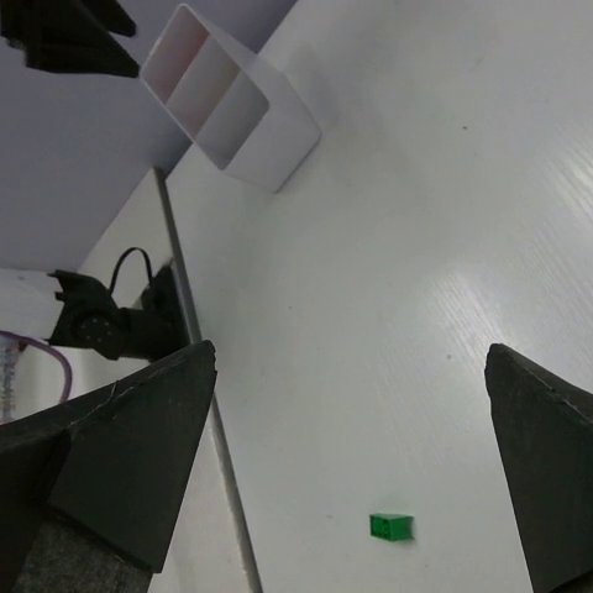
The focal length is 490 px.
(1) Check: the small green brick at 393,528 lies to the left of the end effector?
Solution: No.
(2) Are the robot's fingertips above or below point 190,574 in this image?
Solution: Above.
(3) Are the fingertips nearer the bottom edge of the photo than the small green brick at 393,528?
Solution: No.
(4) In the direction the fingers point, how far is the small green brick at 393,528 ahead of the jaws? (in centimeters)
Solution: 1.5 cm.
